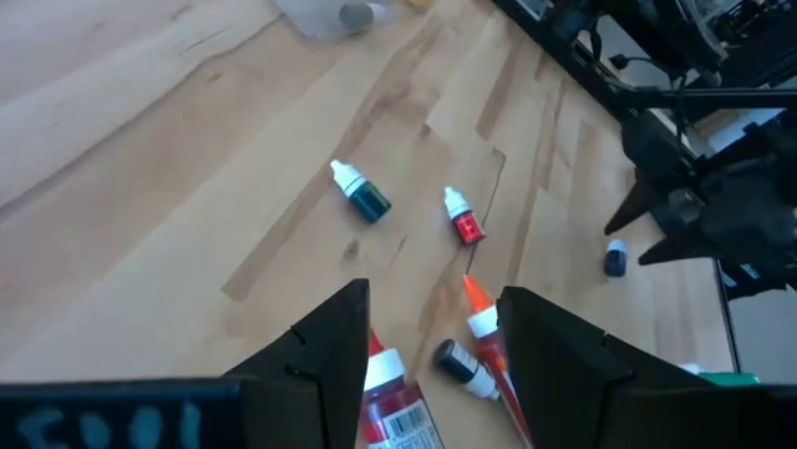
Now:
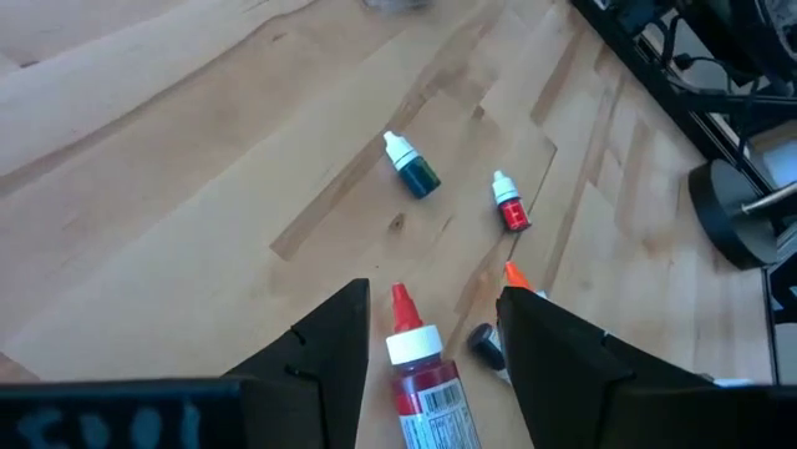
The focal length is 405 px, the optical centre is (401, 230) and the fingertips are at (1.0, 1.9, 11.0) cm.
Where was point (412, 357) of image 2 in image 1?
[375, 383]
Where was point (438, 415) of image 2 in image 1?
[405, 439]
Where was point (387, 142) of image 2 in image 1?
[335, 171]
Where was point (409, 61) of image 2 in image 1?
[351, 88]
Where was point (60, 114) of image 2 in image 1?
out of view
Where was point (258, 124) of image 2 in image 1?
[200, 167]
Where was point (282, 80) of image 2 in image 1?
[221, 120]
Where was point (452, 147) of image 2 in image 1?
[401, 169]
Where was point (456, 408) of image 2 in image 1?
[422, 429]
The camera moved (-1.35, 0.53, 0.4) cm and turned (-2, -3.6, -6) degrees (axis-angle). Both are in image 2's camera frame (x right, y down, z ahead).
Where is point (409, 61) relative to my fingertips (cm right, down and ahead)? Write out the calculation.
Same point in image 1: (351, 88)
Lens distortion: small
With the camera's turn undone = (351, 88) rotated by (2, 3.6, 6) degrees = (392, 69)
Parallax in x = 392 − 409 = -17 px
Pixels from centre = 392 − 401 = -9 px
Depth = (focal length × move right − pixels from centre × move ahead) ÷ parallax = (405 × (-1.35) − (-9) × 0.4) ÷ (-17) = (-546.75 − (-3.6)) ÷ (-17) = -543.15 ÷ (-17) = 31.9 cm
Right of the camera = (x − centre x) × depth ÷ focal length = (409 − 401) × 31.9 ÷ 405 = 0.6 cm
Down from the camera = (y − centre y) × depth ÷ focal length = (61 − 230) × 31.9 ÷ 405 = -13.3 cm
Offset = (right, down, depth) − fingertips = (0.6, -13.3, 31.9) − (1.0, 1.9, 11.0) = (-0.4, -15.2, 20.9) cm
Between the fingers? no
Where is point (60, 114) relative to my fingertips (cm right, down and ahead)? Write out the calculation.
Same point in image 1: out of view, so can't triangulate
Estimated depth ≈ 17.3 cm
Right of the camera ≈ -14.8 cm
Down from the camera ≈ -5.0 cm
Offset = (right, down, depth) − fingertips = (-14.8, -5.0, 17.3) − (1.0, 1.9, 11.0) = (-15.8, -6.9, 6.3) cm
Between the fingers? no
